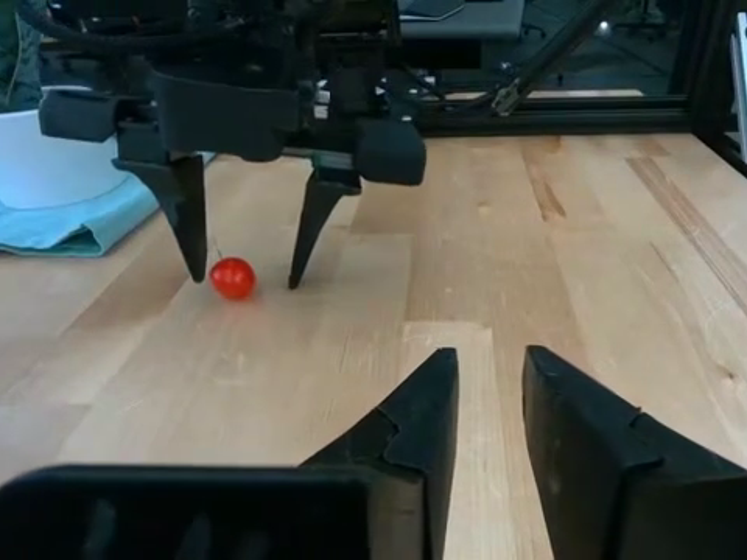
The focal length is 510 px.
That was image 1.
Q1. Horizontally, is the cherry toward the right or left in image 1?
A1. Left

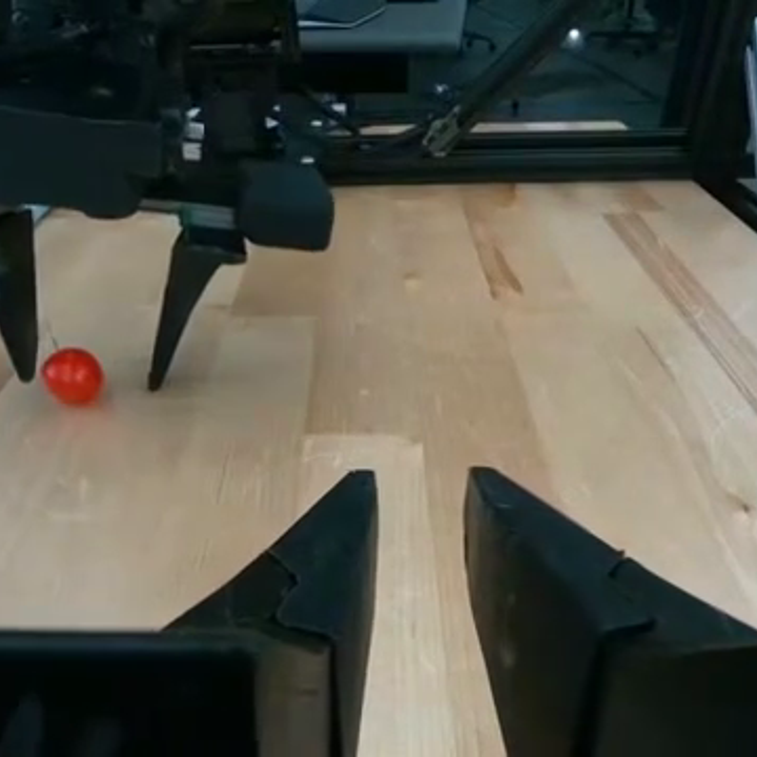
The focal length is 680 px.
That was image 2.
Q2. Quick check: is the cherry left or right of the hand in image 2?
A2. Left

